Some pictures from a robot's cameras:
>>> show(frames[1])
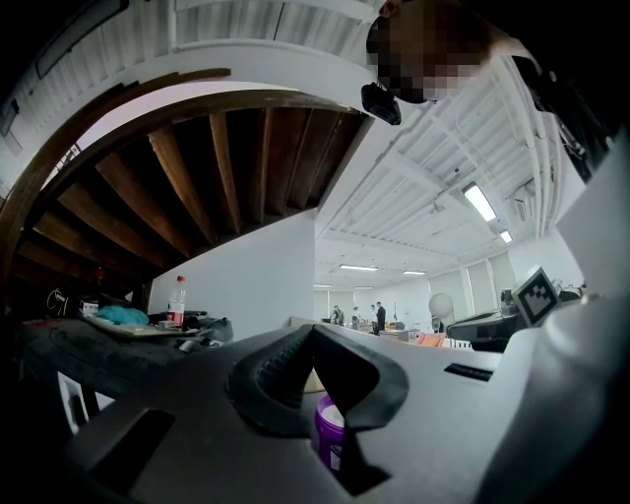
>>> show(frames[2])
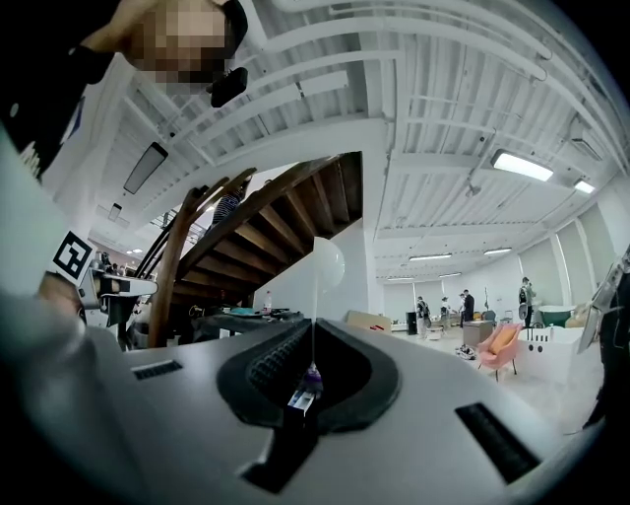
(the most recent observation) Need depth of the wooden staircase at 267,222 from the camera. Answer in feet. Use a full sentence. The estimated depth of the wooden staircase at 267,222 from the camera is 4.4 feet.
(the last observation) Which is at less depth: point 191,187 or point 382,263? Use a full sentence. Between point 191,187 and point 382,263, the one closer to the camera is point 191,187.
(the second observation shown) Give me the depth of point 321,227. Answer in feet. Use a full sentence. The z-distance from the camera to point 321,227 is 6.8 feet.
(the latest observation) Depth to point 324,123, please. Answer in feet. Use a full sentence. Point 324,123 lies at roughly 3.0 feet from the camera.
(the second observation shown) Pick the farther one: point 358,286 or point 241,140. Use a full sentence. In terms of distance to the camera, between point 358,286 and point 241,140 the larger belongs to point 358,286.
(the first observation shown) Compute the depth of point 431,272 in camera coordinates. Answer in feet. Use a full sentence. Point 431,272 lies at roughly 15.2 feet from the camera.
